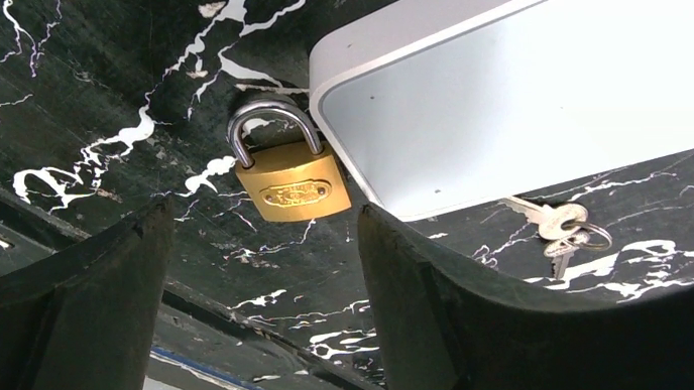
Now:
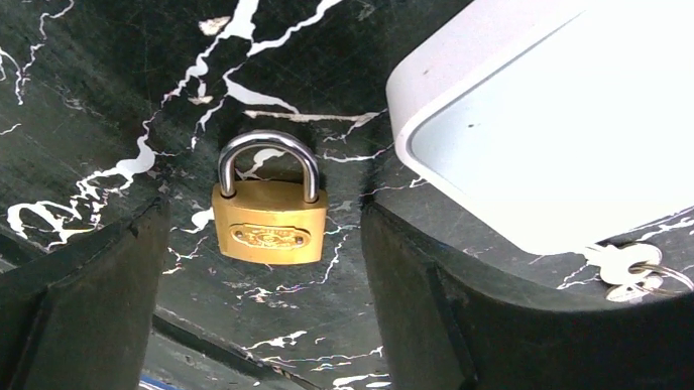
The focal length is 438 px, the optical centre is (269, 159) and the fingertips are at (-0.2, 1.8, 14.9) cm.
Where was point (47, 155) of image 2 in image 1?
[55, 124]
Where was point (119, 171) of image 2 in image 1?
[121, 139]
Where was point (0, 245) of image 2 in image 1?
[2, 211]
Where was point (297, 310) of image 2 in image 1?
[277, 270]
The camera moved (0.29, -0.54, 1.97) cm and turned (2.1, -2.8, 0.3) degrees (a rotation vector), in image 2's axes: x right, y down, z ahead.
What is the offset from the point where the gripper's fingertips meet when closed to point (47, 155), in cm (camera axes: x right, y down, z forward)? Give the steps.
Match in image 1: (55, 124)
Lens distortion: small
Without the rotation = (55, 124) rotated by (-2.1, 2.8, -0.3) degrees = (81, 142)
Parallax in x = 81 - 47 = 34 px
Pixels from centre = 81 - 269 = -188 px
Depth = (focal length * move right - pixels from centre * move ahead) / parallax = (438 * 0.29 - (-188) * 1.97) / 34 = (127.02 - (-370.36)) / 34 = 497.38 / 34 = 14.6 cm
Right of the camera = (x - centre x) * depth / focal length = (47 - 269) * 14.6 / 438 = -7.4 cm
Down from the camera = (y - centre y) * depth / focal length = (155 - 159) * 14.6 / 438 = -0.1 cm
Offset = (right, down, depth) - fingertips = (-7.4, -0.1, 14.6) - (-0.2, 1.8, 14.9) = (-7.2, -1.9, -0.3) cm
If I closed now, would that point be between the fingertips? no
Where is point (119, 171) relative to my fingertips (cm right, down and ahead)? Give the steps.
Match in image 1: (121, 139)
Lens distortion: small
Without the rotation = (121, 139) rotated by (-2.1, 2.8, -0.3) degrees = (145, 156)
Parallax in x = 145 - 119 = 26 px
Pixels from centre = 145 - 269 = -124 px
Depth = (focal length * move right - pixels from centre * move ahead) / parallax = (438 * 0.29 - (-124) * 1.97) / 26 = (127.02 - (-244.28)) / 26 = 371.3 / 26 = 14.3 cm
Right of the camera = (x - centre x) * depth / focal length = (119 - 269) * 14.3 / 438 = -4.9 cm
Down from the camera = (y - centre y) * depth / focal length = (171 - 159) * 14.3 / 438 = 0.4 cm
Offset = (right, down, depth) - fingertips = (-4.9, 0.4, 14.3) - (-0.2, 1.8, 14.9) = (-4.7, -1.4, -0.6) cm
If I closed now, would that point be between the fingertips? maybe
